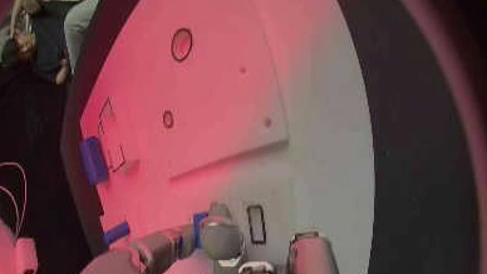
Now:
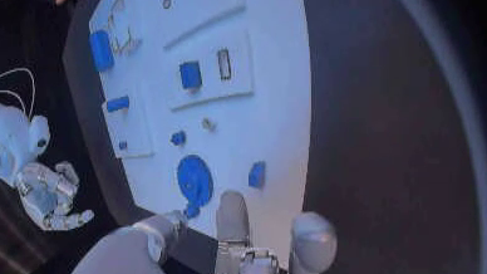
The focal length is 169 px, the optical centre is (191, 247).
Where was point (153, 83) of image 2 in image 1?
[158, 220]
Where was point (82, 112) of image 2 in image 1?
[81, 214]
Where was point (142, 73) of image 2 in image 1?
[143, 203]
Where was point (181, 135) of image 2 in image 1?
out of view
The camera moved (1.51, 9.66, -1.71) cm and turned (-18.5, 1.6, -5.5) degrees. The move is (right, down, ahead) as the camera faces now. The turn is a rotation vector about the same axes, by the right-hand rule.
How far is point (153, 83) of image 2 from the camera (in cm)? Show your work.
Same point in image 1: (158, 220)
Lens distortion: too large to triangulate
Estimated depth ≈ 19.6 cm
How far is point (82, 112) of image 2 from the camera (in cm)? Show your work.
Same point in image 1: (81, 214)
Lens distortion: too large to triangulate
Estimated depth ≈ 43.6 cm
